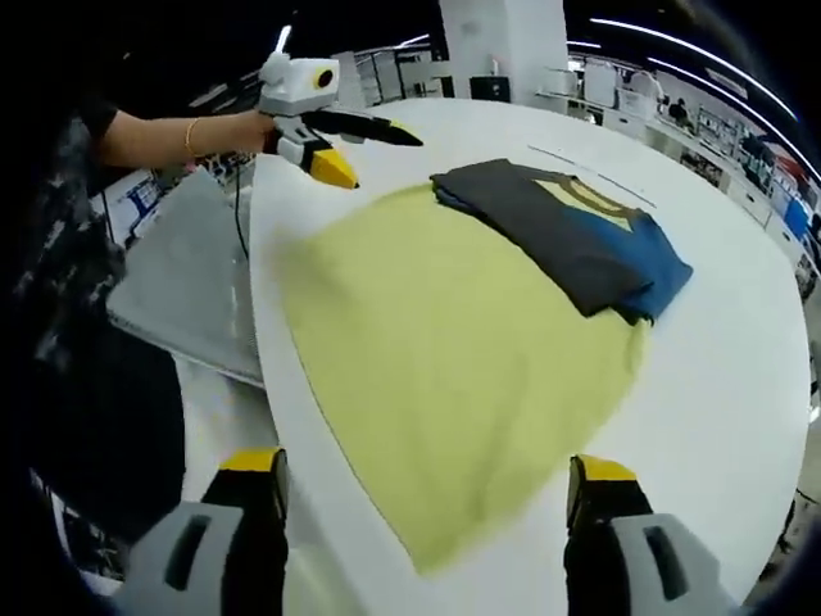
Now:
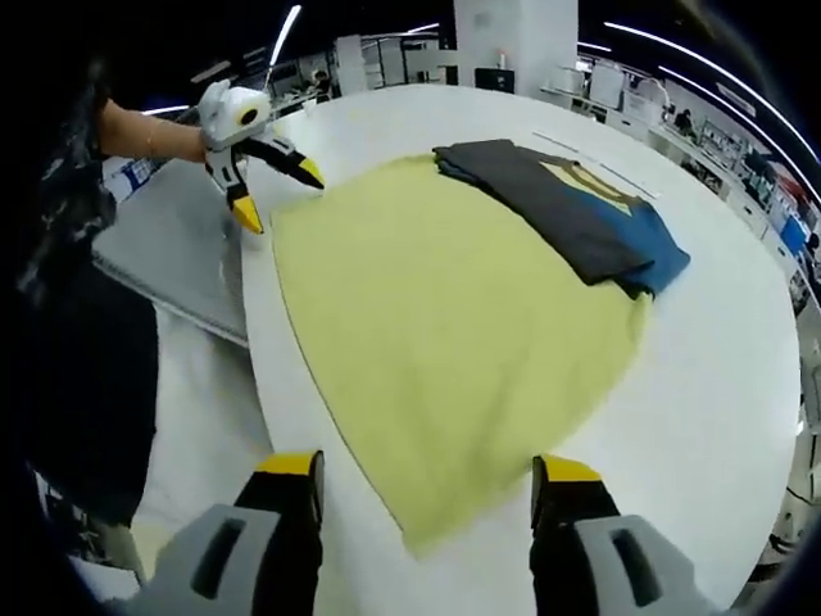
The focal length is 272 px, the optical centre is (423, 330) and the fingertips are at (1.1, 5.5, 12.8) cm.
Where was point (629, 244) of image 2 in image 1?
[628, 265]
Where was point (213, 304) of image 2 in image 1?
[228, 352]
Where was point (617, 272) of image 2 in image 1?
[615, 299]
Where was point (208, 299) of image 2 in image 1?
[223, 346]
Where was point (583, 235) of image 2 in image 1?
[580, 260]
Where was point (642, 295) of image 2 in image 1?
[640, 322]
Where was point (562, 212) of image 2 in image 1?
[560, 236]
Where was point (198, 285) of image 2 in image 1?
[212, 331]
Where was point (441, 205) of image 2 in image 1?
[440, 238]
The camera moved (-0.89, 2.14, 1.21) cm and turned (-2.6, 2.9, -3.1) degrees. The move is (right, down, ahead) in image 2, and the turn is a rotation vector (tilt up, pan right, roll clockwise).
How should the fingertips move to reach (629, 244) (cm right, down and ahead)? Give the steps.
In image 1: (628, 265)
Lens distortion: too large to triangulate
Depth ≈ 20.2 cm
Right of the camera ≈ 20.3 cm
Down from the camera ≈ -8.5 cm
From the fingertips = (right, down, depth) - fingertips = (20.3, -8.5, 20.2) - (1.1, 5.5, 12.8) = (19.2, -14.0, 7.4) cm
If I closed now, would that point be between the fingertips? no
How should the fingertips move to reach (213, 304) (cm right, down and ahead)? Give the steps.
In image 1: (228, 352)
Lens distortion: too large to triangulate
Depth ≈ 18.1 cm
Right of the camera ≈ -18.1 cm
Down from the camera ≈ -2.2 cm
From the fingertips = (right, down, depth) - fingertips = (-18.1, -2.2, 18.1) - (1.1, 5.5, 12.8) = (-19.2, -7.7, 5.3) cm
If I closed now, would that point be between the fingertips? no
